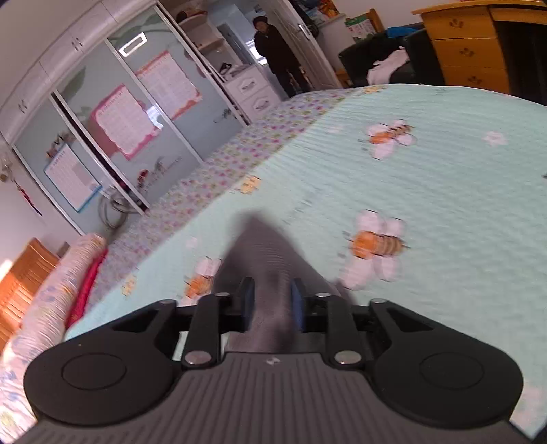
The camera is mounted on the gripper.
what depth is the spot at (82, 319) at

About 34.8 in.

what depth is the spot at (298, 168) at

About 26.6 in.

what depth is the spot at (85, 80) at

About 59.9 in.

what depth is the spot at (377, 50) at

About 53.8 in.

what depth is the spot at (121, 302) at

About 28.6 in.

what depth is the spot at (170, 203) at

About 47.6 in.

